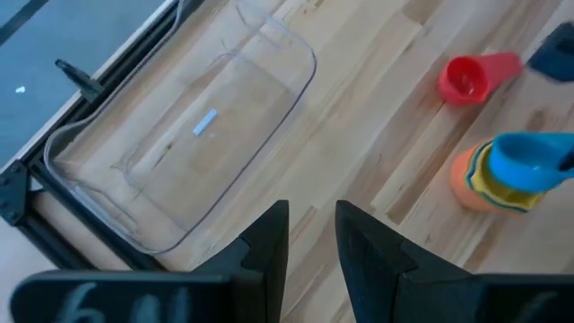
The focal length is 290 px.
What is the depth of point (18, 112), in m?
1.323
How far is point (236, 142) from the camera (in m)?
0.385
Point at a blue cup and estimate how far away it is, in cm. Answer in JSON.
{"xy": [529, 153], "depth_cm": 28.6}
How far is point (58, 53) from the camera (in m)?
1.369
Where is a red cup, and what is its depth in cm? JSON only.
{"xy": [473, 74], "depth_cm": 37.8}
